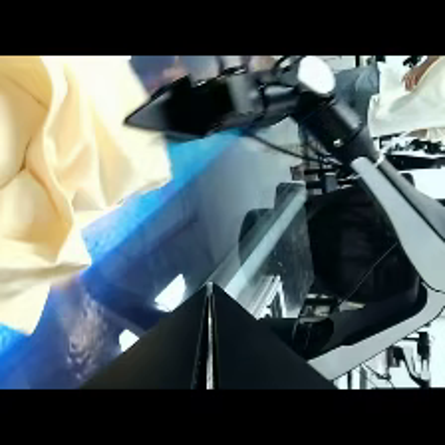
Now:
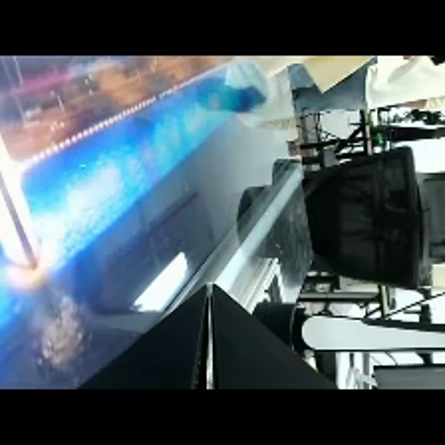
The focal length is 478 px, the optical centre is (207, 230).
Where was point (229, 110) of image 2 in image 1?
[234, 133]
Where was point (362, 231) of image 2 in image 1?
[362, 256]
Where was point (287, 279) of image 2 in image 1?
[288, 298]
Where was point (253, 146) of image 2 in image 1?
[257, 169]
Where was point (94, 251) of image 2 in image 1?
[104, 263]
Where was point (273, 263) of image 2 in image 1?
[275, 281]
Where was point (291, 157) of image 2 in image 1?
[294, 181]
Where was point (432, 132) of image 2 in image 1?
[432, 161]
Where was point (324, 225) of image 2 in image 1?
[325, 249]
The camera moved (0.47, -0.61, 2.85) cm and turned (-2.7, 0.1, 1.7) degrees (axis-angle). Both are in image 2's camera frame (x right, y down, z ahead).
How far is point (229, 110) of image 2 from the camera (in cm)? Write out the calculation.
In image 1: (234, 133)
Lens distortion: small
Corrected for the turn = (234, 133) rotated by (2.7, -0.1, -1.7) degrees = (230, 109)
Parallax in x = 230 - 229 = 1 px, too small to triangulate
Depth by eye: about 83.8 cm
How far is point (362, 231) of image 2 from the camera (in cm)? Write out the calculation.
In image 1: (362, 256)
Lens distortion: small
Corrected for the turn = (362, 256) rotated by (2.7, -0.1, -1.7) degrees = (361, 229)
Parallax in y = 229 - 231 = -2 px, too small to triangulate
Depth by eye: about 171.0 cm
